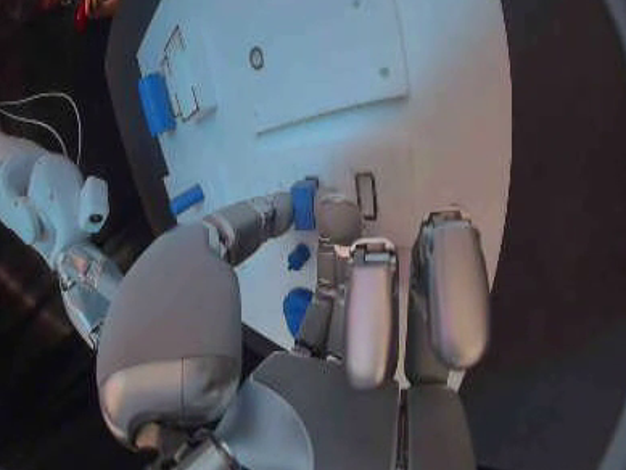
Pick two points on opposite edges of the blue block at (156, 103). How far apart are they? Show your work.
Real size ~ 6.0 cm
Edge pixels: (149, 74), (163, 131)
Size in pixels = sqrt((163 - 149)**2 + (131 - 74)**2) = 59 px
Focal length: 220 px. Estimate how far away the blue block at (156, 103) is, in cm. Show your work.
Depth = focal length * real size / size in pixels = 220 * 6.0 / 59 = 22.4 cm
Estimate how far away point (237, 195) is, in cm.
20.2
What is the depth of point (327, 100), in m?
0.111
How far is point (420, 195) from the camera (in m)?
0.102
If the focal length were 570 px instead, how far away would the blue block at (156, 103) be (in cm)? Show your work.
Depth = focal length * real size / size in pixels = 570 * 6.0 / 59 = 58.0 cm
